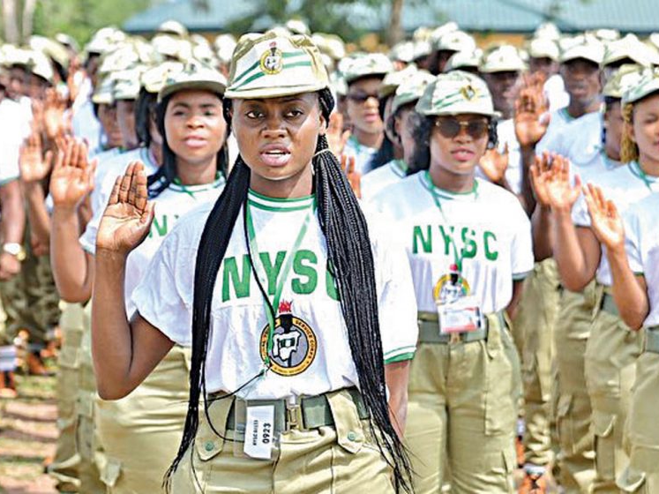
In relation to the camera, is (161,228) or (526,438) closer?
(161,228)

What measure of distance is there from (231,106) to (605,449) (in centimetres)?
389

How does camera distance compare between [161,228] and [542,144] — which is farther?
[542,144]

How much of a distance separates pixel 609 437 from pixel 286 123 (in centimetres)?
402

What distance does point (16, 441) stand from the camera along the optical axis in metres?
11.3

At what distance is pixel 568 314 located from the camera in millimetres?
9460

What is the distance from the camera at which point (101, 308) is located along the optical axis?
4657mm

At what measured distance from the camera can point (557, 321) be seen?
959cm

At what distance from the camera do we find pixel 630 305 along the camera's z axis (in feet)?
22.2

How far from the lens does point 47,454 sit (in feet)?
36.0

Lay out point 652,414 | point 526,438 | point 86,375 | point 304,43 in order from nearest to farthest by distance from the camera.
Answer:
point 304,43, point 652,414, point 86,375, point 526,438

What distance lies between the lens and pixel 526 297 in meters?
10.7

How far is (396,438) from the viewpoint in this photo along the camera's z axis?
484cm

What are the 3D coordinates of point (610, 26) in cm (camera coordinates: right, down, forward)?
(1196, -936, 6555)

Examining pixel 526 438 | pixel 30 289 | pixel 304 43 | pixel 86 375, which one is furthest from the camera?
pixel 30 289

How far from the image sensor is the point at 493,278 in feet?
24.1

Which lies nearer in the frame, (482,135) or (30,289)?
(482,135)

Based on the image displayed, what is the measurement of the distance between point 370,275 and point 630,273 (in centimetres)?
227

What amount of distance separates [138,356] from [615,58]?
22.6ft

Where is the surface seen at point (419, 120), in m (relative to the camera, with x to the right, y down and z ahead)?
(0.45, -0.64, 7.75)

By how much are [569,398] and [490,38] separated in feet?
155

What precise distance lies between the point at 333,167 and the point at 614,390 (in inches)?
141

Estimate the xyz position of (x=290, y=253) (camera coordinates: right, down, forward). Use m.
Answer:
(-0.12, 0.02, 4.73)
